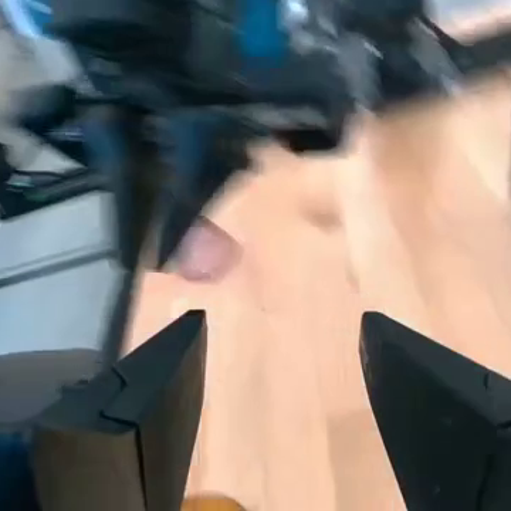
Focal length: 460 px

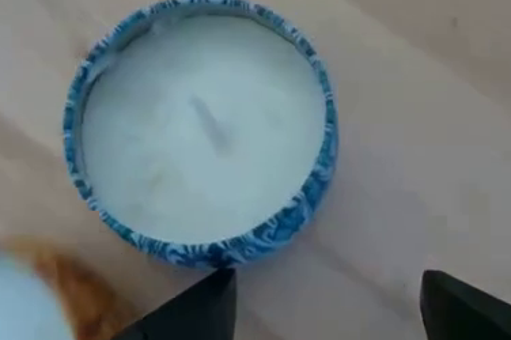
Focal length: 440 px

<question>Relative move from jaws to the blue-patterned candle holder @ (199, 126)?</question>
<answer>3.2 cm to the left, 3.9 cm up and 0.7 cm forward</answer>
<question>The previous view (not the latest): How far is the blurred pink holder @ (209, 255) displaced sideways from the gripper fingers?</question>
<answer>5.0 cm to the left</answer>
